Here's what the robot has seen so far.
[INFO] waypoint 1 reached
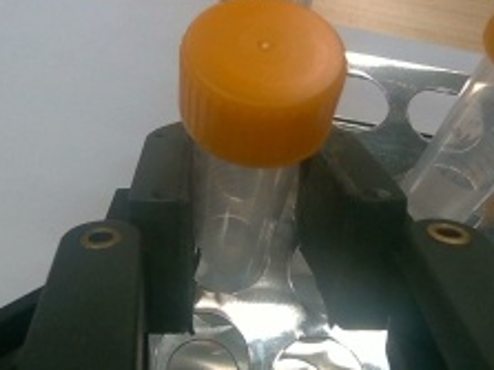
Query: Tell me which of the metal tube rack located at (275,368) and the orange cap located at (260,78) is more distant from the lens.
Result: The metal tube rack.
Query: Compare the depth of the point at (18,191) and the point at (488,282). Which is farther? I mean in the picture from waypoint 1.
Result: The point at (18,191).
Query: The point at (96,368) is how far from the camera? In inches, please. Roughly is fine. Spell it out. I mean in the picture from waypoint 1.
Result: Two inches.
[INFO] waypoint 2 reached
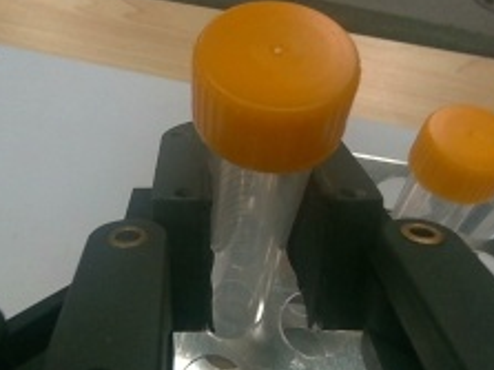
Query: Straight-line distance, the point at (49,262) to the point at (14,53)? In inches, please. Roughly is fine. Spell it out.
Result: Six inches.
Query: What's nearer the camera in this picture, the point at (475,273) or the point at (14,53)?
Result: The point at (475,273).
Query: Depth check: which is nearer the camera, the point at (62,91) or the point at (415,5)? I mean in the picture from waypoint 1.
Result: The point at (62,91).
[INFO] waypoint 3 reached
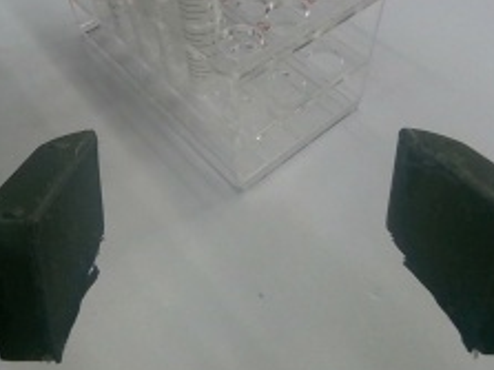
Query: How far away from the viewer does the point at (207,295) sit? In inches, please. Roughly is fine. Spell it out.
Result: Eight inches.
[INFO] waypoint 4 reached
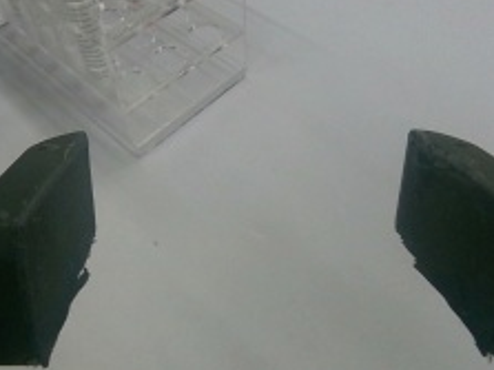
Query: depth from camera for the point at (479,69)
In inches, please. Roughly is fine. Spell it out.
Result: Eleven inches.
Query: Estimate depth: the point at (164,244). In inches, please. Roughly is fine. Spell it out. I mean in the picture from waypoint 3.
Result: Eight inches.
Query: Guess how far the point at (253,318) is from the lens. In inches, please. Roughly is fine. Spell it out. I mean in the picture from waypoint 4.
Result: Eight inches.
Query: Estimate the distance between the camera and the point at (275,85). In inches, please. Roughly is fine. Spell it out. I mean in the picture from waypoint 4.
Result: Eleven inches.
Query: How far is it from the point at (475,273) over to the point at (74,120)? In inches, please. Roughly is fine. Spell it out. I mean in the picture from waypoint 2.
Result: Ten inches.
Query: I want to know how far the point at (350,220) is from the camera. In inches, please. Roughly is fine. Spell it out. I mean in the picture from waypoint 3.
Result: Nine inches.
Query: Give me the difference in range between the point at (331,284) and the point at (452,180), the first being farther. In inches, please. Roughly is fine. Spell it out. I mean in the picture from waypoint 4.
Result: Five inches.
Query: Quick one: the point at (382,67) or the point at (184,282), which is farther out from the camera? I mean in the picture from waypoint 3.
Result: The point at (382,67).
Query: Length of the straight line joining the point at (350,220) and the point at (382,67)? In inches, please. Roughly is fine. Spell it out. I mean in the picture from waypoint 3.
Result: Four inches.
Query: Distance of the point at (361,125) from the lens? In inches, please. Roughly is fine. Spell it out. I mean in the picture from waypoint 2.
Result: Eleven inches.
